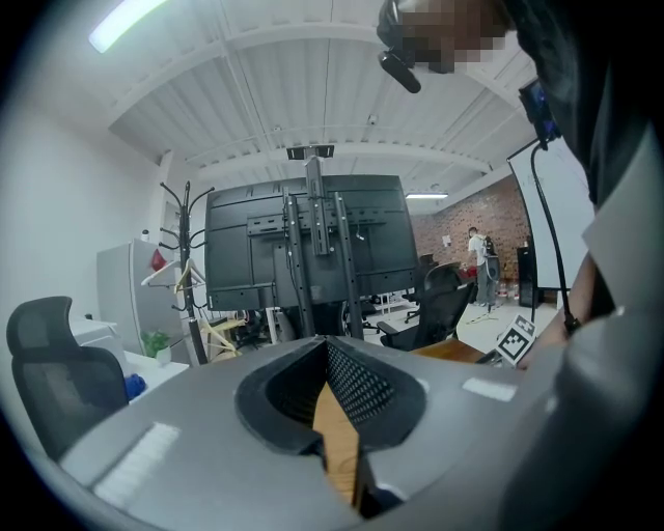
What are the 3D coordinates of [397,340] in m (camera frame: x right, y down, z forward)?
(0.520, 0.595, 1.073)

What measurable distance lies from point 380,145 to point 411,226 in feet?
6.58

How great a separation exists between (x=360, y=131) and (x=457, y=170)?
253.4 cm

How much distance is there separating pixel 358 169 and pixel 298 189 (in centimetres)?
239.9

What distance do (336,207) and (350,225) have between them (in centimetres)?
10.2

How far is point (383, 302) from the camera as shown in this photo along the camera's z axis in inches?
134.85

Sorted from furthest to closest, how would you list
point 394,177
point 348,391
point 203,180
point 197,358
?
point 203,180, point 394,177, point 197,358, point 348,391

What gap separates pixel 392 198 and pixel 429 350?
2.606ft

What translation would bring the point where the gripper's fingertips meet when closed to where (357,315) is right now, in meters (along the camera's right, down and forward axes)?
(0.106, 0.166, 0.516)

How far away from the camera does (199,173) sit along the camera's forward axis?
5.890ft

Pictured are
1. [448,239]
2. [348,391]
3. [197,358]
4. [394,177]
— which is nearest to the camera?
[348,391]

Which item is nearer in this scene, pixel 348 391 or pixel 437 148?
pixel 348 391

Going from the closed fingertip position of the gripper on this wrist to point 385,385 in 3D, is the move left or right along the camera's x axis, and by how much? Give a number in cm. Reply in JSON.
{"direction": "right", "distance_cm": 1.8}

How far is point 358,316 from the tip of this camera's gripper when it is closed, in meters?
0.56

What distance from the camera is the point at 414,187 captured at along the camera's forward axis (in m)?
3.28

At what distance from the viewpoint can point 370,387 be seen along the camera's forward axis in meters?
0.07

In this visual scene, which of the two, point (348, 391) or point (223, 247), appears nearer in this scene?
point (348, 391)

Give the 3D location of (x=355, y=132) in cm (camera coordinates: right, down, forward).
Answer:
(34.7, -180.0, 176.4)

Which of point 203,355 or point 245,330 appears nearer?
point 203,355

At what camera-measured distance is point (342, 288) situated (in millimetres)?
710

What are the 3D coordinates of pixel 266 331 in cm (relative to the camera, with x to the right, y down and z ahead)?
(-109.6, 117.5, 245.7)

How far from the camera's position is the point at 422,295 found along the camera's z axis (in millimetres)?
770

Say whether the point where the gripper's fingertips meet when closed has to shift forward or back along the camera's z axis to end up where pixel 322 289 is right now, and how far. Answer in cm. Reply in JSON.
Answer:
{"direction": "forward", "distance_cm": 59.7}

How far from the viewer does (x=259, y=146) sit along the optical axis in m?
1.79

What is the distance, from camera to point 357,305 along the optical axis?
0.62 meters

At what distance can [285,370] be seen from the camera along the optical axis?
0.07m

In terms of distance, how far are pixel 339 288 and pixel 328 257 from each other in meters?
0.15
